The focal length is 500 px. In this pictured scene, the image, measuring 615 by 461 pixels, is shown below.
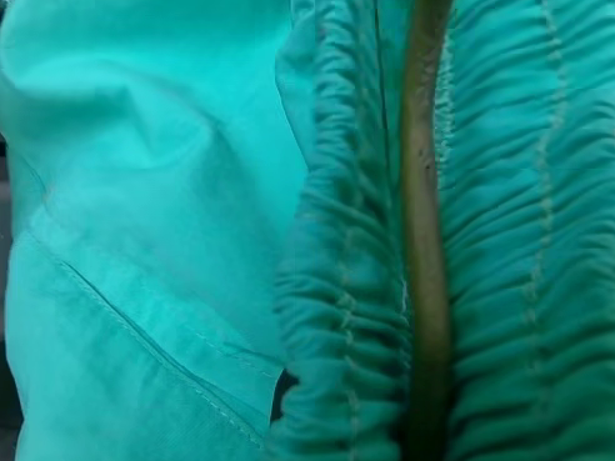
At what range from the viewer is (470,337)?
79 millimetres

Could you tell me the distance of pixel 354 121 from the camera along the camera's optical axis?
0.295 feet

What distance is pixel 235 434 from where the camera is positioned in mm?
95

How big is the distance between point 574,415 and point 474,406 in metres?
0.018

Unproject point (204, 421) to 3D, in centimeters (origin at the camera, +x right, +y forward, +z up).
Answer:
(-2.0, 9.7, -3.7)

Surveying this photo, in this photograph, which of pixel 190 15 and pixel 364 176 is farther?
pixel 190 15

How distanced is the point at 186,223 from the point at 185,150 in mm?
18

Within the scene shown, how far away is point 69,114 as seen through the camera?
0.418ft

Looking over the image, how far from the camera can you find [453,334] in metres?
0.081

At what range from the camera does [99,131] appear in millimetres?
125

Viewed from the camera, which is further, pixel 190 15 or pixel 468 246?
pixel 190 15

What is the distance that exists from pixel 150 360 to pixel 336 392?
0.155 feet

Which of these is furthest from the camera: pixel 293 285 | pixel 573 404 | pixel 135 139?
pixel 135 139

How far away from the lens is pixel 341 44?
93 millimetres

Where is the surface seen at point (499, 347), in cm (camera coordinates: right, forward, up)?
(2.9, 7.4, -1.8)

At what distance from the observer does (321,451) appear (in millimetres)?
67

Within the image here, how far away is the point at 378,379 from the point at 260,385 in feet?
0.097

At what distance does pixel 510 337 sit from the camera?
73 mm

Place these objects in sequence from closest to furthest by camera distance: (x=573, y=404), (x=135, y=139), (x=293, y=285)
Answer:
(x=573, y=404) < (x=293, y=285) < (x=135, y=139)

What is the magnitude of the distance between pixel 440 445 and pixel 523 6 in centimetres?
7.3

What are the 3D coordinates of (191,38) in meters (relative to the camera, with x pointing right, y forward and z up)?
(-0.030, 0.127, 0.049)

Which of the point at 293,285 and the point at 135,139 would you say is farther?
the point at 135,139

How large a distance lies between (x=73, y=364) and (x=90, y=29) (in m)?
0.084
